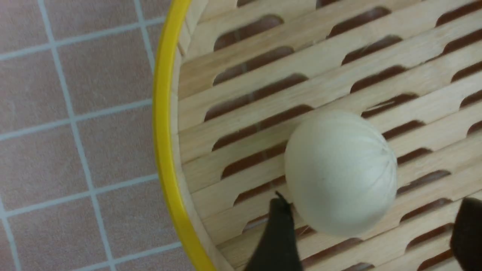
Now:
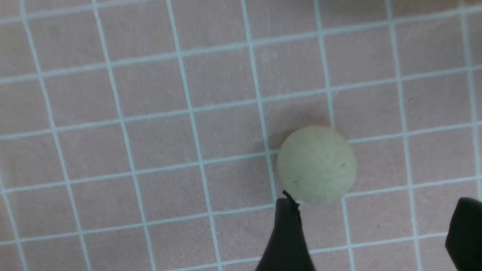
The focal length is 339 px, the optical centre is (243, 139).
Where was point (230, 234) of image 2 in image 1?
out of view
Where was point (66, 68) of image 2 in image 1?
out of view
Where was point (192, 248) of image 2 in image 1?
out of view
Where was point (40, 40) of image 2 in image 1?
out of view
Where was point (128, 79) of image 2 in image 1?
out of view
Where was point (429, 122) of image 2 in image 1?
out of view
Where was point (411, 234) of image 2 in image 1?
out of view
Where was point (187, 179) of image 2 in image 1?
out of view
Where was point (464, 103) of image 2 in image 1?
out of view
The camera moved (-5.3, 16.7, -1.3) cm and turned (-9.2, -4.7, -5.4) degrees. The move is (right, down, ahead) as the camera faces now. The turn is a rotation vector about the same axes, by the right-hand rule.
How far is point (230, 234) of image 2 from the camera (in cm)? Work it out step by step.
Same point in image 1: out of view, so can't triangulate
Depth by eye: about 24.4 cm
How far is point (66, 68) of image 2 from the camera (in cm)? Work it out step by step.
Same point in image 1: out of view, so can't triangulate
Depth by eye: about 23.2 cm
